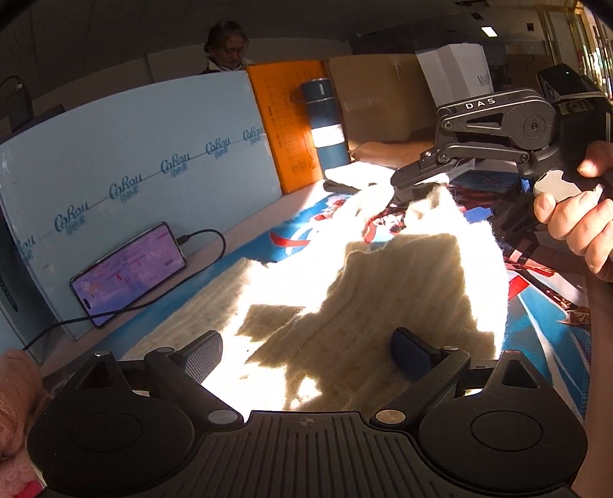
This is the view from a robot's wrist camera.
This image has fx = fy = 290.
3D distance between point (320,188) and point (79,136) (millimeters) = 426
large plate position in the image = not visible
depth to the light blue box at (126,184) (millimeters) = 307
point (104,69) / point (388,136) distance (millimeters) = 4047
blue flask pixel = (324,123)
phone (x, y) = (128,274)
